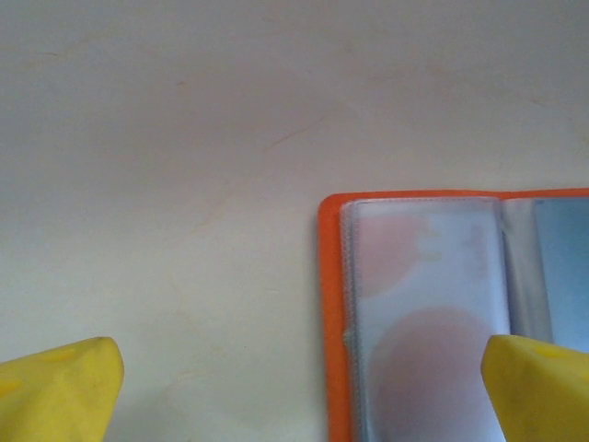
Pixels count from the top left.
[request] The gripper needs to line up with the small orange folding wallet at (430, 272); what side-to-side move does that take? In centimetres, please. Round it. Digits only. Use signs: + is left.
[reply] -5
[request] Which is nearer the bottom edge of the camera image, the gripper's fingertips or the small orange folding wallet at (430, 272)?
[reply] the gripper's fingertips
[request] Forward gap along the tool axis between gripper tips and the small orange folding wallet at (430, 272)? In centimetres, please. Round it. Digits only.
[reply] 5
